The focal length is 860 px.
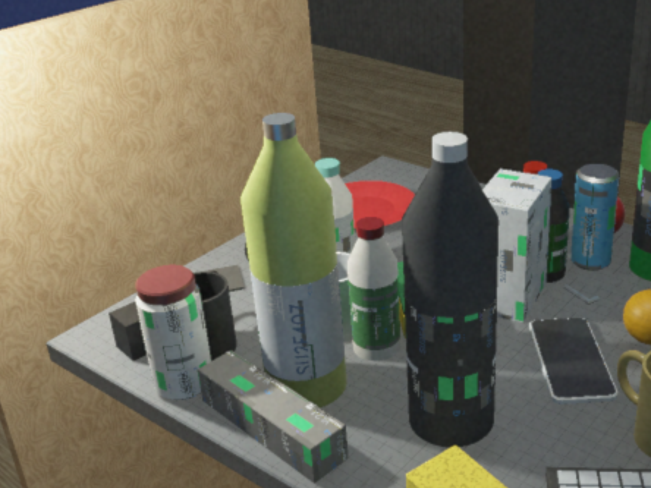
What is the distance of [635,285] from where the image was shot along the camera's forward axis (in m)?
1.06

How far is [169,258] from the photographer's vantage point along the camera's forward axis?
138.8cm

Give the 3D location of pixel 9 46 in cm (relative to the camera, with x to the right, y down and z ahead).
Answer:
(-38.8, -24.5, 108.8)

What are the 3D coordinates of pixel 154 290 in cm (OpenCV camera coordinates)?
(-17.0, 4.7, 88.1)

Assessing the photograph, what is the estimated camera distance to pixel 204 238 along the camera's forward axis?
1433mm

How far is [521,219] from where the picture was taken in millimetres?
948

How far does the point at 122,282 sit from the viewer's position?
1.33 m

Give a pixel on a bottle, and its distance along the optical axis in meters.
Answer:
[450, 301], 0.759 meters

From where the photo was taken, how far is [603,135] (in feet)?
7.42

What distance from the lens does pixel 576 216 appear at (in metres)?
1.08

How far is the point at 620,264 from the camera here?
1.11 m

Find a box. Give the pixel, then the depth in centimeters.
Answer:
(521, 239), 96.0 centimeters

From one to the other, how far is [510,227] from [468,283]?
9.12 inches
